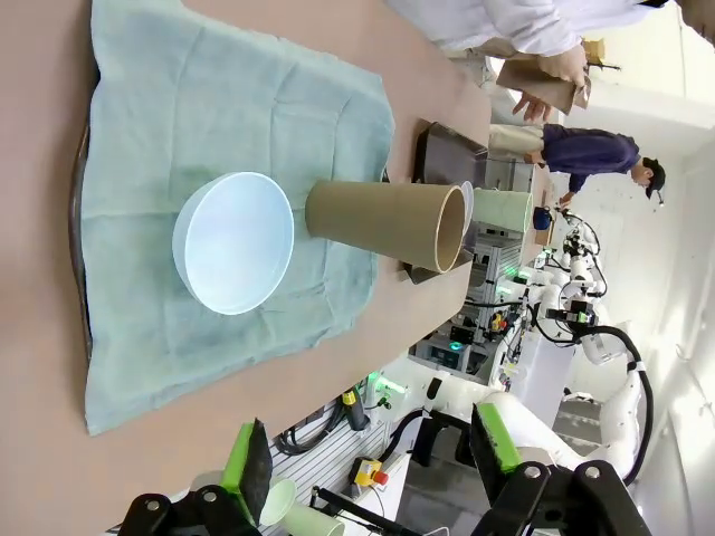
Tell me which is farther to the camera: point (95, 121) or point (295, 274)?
point (295, 274)

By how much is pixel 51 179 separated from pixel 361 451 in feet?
3.83

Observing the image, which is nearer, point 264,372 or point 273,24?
point 273,24

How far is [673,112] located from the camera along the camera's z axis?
109.05 inches

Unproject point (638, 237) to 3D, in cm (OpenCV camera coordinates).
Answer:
(317.6, -43.7, 371.9)

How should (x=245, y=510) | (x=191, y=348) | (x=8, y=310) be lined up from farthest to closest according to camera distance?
1. (x=191, y=348)
2. (x=8, y=310)
3. (x=245, y=510)

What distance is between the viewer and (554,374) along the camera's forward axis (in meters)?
2.66

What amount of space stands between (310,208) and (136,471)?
0.35 meters

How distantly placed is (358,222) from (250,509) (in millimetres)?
340

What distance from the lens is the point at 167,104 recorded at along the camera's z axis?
27.9cm

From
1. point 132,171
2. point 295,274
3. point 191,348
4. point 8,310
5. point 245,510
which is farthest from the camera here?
point 295,274

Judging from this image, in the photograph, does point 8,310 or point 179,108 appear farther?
point 179,108

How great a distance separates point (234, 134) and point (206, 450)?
364 mm

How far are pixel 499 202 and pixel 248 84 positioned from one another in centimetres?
66.4

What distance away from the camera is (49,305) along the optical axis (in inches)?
9.42

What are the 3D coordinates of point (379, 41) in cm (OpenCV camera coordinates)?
(4.1, -36.4, 55.6)

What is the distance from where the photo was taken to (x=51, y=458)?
0.829ft

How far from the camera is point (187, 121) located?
0.993 feet

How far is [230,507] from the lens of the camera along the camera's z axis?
0.276ft

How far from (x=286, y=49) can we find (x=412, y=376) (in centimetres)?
87.8

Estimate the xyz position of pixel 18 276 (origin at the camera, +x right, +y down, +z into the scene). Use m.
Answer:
(-0.230, 0.000, 0.211)

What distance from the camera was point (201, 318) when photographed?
36.9cm

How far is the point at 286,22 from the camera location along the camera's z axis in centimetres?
37.8
